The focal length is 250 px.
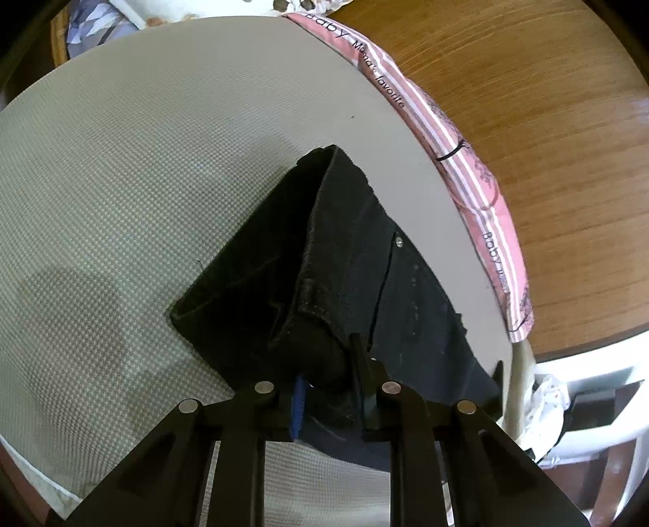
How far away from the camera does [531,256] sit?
59.9 centimetres

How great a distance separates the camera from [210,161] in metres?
0.163

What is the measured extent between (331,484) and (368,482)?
0.055 meters

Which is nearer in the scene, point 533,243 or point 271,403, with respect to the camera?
point 271,403

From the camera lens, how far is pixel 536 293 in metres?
0.658

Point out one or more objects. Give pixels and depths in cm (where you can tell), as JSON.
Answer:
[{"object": "pink striped cloth", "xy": [446, 134], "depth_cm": 37.7}, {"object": "grey textured mat", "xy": [122, 162]}]

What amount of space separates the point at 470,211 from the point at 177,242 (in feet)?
1.683

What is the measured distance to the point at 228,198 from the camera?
0.169 meters

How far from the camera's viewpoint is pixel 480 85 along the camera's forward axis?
0.375 m

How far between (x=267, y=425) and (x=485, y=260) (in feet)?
1.968

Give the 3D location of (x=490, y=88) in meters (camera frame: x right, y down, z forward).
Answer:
(0.386, -0.430, 0.366)

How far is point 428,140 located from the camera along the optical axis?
39.6cm

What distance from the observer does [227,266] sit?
153 mm

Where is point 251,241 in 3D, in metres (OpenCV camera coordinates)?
(-0.051, -0.021, 0.167)

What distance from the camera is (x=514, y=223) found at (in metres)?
0.576

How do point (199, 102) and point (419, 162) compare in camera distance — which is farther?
point (419, 162)

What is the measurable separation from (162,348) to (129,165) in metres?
0.125

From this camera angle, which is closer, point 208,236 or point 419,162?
point 208,236
